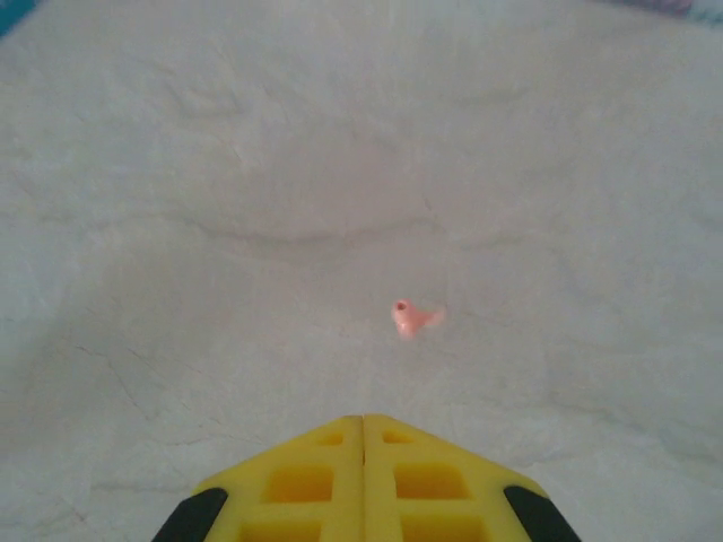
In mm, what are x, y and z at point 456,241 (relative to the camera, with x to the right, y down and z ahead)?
(72, -22, 317)

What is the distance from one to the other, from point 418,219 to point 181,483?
9.35 inches

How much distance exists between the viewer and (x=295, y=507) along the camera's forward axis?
5.9cm

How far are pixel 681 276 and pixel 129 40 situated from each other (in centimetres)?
53.9

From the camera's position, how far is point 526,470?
25.4cm

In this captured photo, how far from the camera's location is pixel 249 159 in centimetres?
37.3

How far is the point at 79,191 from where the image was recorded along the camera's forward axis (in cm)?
38.4

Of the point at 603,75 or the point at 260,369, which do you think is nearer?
the point at 260,369

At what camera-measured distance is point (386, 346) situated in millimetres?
294

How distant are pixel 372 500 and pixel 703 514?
27.1 cm

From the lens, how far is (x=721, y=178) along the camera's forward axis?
0.310m

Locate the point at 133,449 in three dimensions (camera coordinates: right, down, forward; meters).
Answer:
(-0.145, 0.116, 0.288)

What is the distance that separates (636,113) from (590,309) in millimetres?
171

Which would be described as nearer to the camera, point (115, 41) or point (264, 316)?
point (264, 316)

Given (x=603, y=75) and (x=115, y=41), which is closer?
(x=603, y=75)

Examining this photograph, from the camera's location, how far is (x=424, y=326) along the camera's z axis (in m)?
0.295

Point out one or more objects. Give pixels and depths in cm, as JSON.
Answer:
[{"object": "earbud", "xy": [409, 317], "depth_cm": 29.9}]

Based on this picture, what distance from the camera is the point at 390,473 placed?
0.223ft
